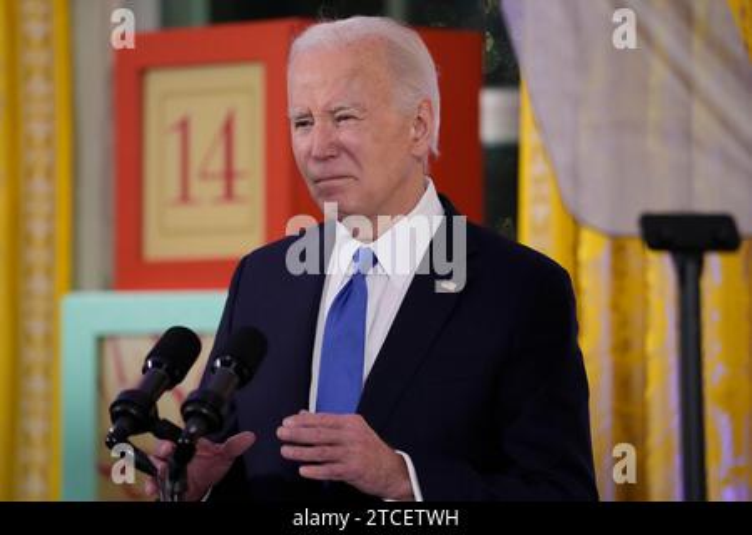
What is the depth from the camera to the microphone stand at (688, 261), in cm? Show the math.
Edges: (660, 213), (705, 501)
Real size parallel to the image plane ≈ 32.9 cm
Size in pixels = √((705 − 660)² + (501 − 213)²) = 291 px
Focal length ≈ 5190 px
Distance from the camera = focal length × real size ÷ size in pixels = 5190 × 32.9 ÷ 291 = 586.8 cm
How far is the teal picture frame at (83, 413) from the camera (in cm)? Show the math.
Edges: (95, 290), (95, 500)
Real size parallel to the image plane ≈ 29.9 cm
Size in pixels = 500 − 290 = 210 px
Distance from the camera = focal length × real size ÷ size in pixels = 5190 × 29.9 ÷ 210 = 739.0 cm
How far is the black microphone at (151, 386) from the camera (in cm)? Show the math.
Edges: (193, 330), (108, 448)
Real size parallel to the image plane ≈ 16.5 cm
Size in pixels = √((193 − 108)² + (448 − 330)²) = 145 px
Distance from the camera = focal length × real size ÷ size in pixels = 5190 × 16.5 ÷ 145 = 590.6 cm
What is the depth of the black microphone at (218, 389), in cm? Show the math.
Edges: (253, 327), (190, 439)
Real size parallel to the image plane ≈ 14.6 cm
Size in pixels = √((253 − 190)² + (439 − 327)²) = 129 px
Distance from the camera = focal length × real size ÷ size in pixels = 5190 × 14.6 ÷ 129 = 587.4 cm
